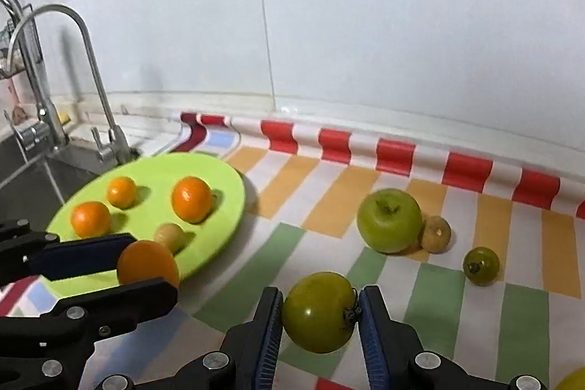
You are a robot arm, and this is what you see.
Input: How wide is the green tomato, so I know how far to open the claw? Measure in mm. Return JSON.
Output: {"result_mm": 25}
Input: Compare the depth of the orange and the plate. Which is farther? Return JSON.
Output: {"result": "plate"}
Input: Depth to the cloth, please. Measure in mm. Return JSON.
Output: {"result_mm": 200}
